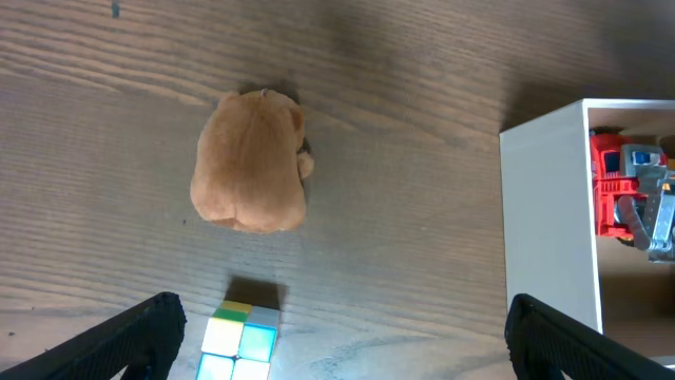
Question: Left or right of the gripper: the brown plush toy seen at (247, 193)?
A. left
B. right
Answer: A

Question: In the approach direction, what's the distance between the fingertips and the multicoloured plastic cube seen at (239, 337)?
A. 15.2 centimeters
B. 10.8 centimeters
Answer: B

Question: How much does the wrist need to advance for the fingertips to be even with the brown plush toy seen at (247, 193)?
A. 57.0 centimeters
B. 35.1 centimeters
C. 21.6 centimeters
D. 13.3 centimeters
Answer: D

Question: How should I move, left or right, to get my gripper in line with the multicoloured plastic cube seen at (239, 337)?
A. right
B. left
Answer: B

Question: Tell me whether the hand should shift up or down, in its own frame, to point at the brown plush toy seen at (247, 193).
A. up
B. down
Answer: B

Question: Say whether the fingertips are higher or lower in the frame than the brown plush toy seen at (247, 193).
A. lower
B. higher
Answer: A

